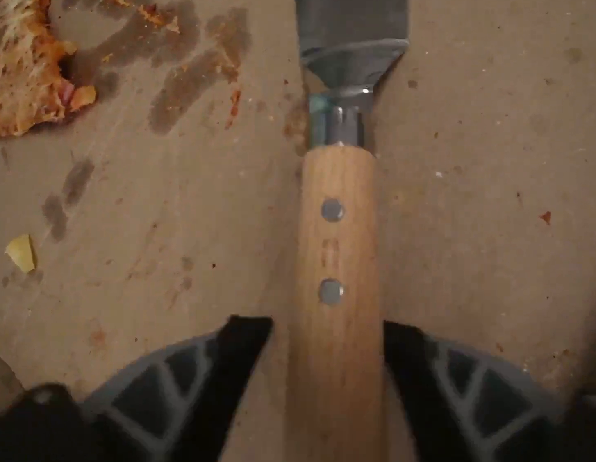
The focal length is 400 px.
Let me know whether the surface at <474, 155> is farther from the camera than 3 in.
Yes.
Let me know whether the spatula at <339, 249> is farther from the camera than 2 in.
Yes.
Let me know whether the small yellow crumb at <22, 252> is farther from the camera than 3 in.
Yes.
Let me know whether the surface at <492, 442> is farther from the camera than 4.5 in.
No.
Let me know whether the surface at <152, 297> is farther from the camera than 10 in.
No.
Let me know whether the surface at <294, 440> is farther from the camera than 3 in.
Yes.
